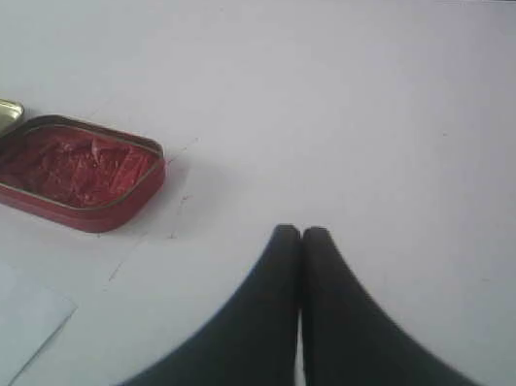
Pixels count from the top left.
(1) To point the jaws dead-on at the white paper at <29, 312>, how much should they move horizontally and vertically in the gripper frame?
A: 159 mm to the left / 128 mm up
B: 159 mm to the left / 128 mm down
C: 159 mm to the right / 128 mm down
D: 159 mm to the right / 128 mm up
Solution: B
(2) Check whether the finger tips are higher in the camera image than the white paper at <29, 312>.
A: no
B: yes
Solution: B
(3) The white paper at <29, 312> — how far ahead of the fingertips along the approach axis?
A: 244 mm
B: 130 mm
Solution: B
